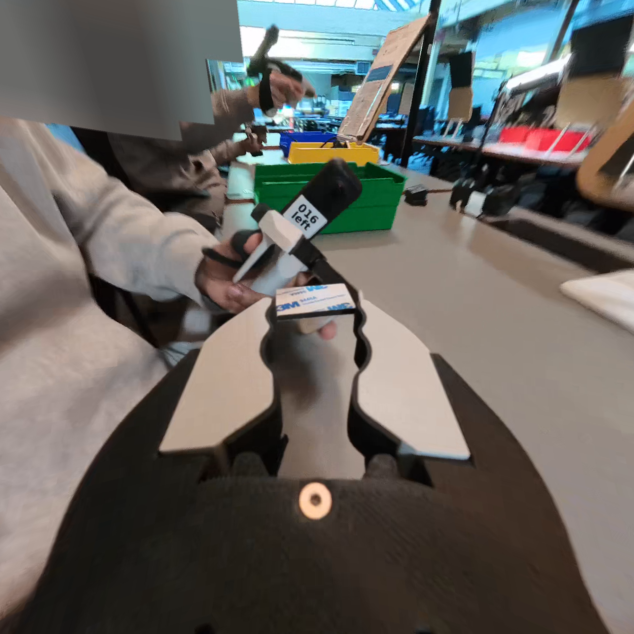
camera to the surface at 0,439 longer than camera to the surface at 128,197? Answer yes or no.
no
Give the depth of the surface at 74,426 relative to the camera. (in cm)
20.4
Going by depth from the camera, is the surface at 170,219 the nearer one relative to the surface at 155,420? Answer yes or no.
no
